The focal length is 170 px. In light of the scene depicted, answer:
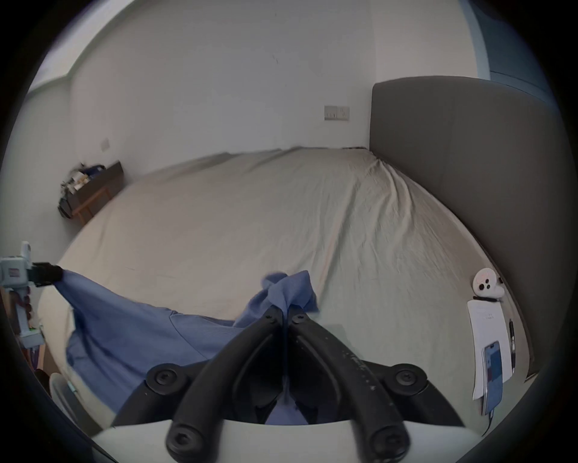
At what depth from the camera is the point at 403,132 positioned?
623mm

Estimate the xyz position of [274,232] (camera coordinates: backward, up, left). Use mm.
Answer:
(-417, -1, 35)

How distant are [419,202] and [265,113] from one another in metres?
1.05

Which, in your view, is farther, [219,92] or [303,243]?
[219,92]

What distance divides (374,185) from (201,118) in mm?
1209

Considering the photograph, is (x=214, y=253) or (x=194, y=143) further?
(x=194, y=143)

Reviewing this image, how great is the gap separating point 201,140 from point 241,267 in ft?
3.92

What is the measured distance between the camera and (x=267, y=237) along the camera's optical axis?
40.5cm

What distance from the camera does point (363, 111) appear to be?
3.044ft

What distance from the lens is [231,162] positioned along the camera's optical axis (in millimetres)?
946

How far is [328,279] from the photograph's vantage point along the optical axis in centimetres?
30.4

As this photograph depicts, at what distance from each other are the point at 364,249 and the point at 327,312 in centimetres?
17.0

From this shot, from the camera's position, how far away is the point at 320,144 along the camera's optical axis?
1.11 meters

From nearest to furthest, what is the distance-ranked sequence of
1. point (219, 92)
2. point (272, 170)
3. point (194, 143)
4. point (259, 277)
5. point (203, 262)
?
point (259, 277)
point (203, 262)
point (272, 170)
point (219, 92)
point (194, 143)

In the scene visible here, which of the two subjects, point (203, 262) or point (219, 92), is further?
point (219, 92)

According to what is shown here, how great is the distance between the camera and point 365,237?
382 mm

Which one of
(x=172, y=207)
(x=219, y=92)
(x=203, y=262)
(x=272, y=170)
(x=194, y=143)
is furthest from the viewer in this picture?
(x=194, y=143)

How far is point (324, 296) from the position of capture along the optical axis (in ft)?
0.91

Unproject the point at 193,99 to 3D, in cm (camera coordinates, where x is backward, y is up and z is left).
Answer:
(-84.5, 94.6, 68.4)

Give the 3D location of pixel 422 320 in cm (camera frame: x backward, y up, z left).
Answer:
(-21.0, -15.3, -23.1)

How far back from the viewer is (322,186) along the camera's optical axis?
23.75 inches

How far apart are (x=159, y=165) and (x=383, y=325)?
175.3 centimetres

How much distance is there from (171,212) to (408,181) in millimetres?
998
